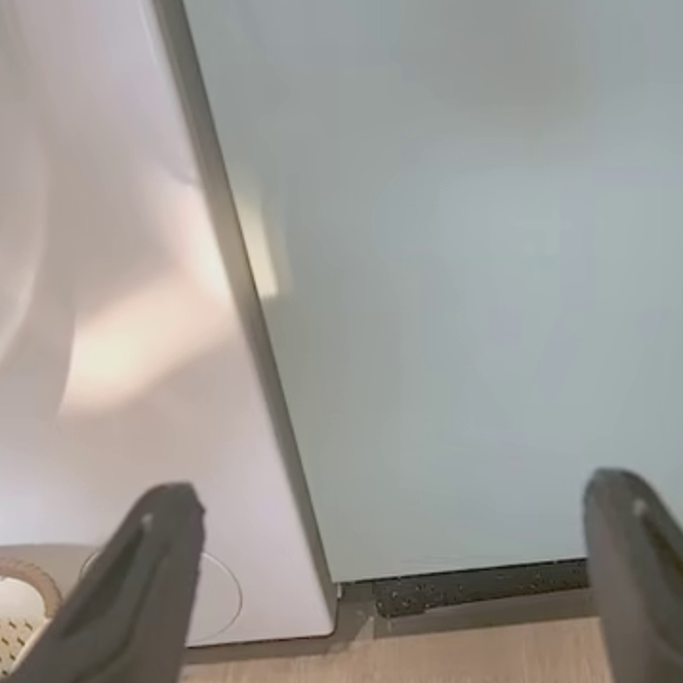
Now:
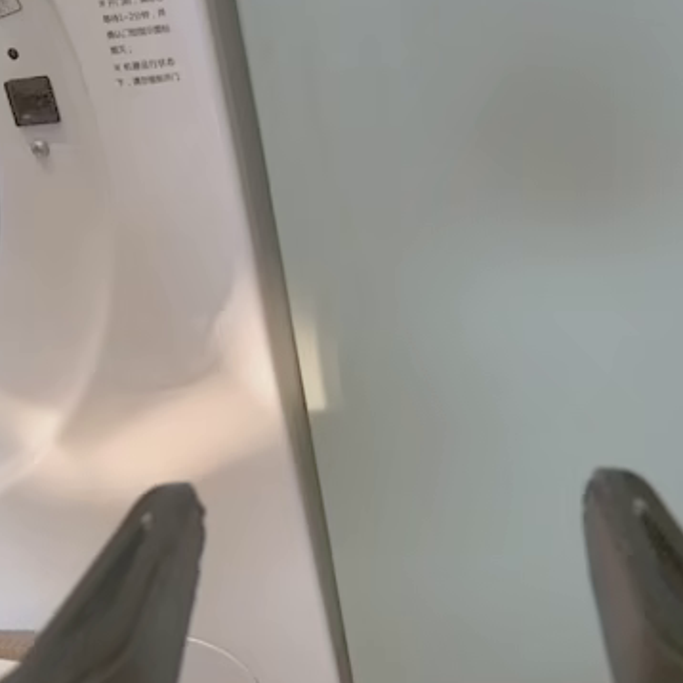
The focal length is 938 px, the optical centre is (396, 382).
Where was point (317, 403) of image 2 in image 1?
[269, 289]
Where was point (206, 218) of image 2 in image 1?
[137, 103]
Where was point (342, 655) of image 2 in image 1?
[316, 548]
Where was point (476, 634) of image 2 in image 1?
[445, 513]
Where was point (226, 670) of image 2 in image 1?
[203, 570]
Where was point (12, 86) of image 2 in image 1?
out of view
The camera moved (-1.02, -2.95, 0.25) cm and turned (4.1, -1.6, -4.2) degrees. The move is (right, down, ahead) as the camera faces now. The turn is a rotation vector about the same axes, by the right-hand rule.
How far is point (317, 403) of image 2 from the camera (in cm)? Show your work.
Same point in image 1: (269, 289)
Lens distortion: small
Corrected for the turn = (269, 289) rotated by (-4.1, 1.6, 4.2) degrees = (301, 349)
Parallax in y = 349 - 403 = -54 px
Pixels from centre = 349 - 382 = -33 px
Depth = (focal length * move down - pixels from centre * move ahead) / parallax = (938 * (-2.95) - (-33) * 0.25) / (-54) = (-2767.1 - (-8.25)) / (-54) = -2758.85 / (-54) = 51.1 cm
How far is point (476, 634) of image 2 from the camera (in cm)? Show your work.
Same point in image 1: (445, 513)
Lens distortion: small
Corrected for the turn = (445, 513) rotated by (-4.1, 1.6, 4.2) degrees = (460, 587)
Parallax in y = 587 - 634 = -47 px
Pixels from centre = 587 - 382 = 205 px
Depth = (focal length * move down - pixels from centre * move ahead) / parallax = (938 * (-2.95) - 205 * 0.25) / (-47) = (-2767.1 - 51.25) / (-47) = -2818.35 / (-47) = 60.0 cm
